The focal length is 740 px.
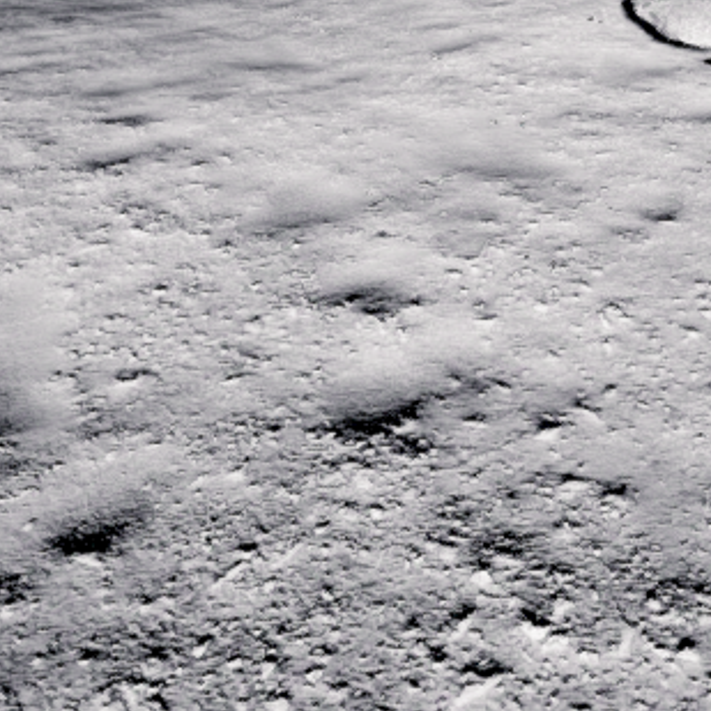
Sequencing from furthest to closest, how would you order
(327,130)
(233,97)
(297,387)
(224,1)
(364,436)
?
1. (224,1)
2. (233,97)
3. (327,130)
4. (297,387)
5. (364,436)

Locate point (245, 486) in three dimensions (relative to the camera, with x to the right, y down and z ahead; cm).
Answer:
(-49, 57, 372)

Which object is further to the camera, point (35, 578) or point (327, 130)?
point (327, 130)

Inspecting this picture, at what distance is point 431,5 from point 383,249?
6.27 metres

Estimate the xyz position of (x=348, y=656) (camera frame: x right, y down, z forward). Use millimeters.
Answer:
(2, 1070, 2978)

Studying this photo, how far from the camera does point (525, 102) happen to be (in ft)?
22.8

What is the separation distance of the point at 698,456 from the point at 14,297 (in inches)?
171

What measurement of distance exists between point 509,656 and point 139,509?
178 cm

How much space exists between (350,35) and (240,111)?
2808mm

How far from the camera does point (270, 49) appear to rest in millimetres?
9398

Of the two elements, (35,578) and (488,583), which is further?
(35,578)

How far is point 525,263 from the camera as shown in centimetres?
487

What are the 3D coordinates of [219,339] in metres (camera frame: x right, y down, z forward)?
(-0.79, -0.14, 4.66)

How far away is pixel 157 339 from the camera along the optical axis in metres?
4.73

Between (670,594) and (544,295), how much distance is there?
2.09m

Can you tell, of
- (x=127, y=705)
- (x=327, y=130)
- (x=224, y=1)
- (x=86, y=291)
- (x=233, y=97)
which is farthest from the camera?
(x=224, y=1)

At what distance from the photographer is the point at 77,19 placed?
41.3 feet

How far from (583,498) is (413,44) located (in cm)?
686

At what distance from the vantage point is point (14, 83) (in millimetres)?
9195

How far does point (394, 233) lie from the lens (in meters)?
5.33

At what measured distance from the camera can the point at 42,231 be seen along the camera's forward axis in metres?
5.90

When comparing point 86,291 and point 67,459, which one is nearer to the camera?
point 67,459

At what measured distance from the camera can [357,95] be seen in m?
7.44
